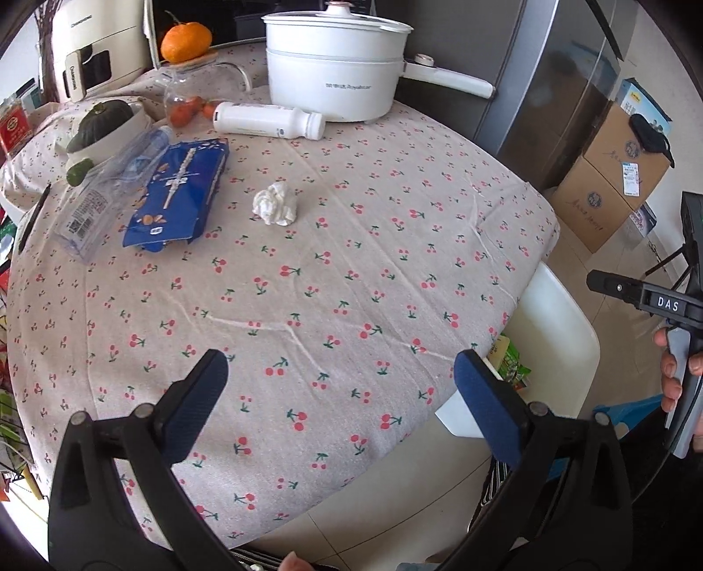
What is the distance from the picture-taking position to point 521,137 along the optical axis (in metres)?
0.463

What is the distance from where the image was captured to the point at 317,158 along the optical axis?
328mm

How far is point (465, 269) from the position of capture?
0.254 m

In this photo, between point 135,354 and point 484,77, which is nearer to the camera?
point 135,354

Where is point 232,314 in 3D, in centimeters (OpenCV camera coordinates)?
(-8.7, 3.1, 20.6)

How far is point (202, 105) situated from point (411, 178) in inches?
14.44

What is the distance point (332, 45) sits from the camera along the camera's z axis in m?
0.252

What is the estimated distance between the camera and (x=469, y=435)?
1.257 ft

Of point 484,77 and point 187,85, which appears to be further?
point 484,77

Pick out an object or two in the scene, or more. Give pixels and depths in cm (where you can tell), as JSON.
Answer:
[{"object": "clear plastic packet", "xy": [103, 200]}, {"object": "white bottle", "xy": [268, 120], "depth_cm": 31.5}, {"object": "orange", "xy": [186, 42]}, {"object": "crumpled white tissue", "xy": [276, 204], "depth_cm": 24.5}, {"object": "white pot", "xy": [335, 73], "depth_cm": 28.9}, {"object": "blue snack packet", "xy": [177, 197], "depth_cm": 23.5}]

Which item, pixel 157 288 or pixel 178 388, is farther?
pixel 157 288

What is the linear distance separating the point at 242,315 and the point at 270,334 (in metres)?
0.029

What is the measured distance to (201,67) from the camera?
0.282 metres

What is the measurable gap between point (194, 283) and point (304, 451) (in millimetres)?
167

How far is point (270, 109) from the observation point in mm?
312

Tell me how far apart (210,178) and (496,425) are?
30.9 cm

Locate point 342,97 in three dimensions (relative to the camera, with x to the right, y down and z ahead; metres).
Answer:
(0.003, -0.254, 0.325)

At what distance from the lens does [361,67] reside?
11.24 inches
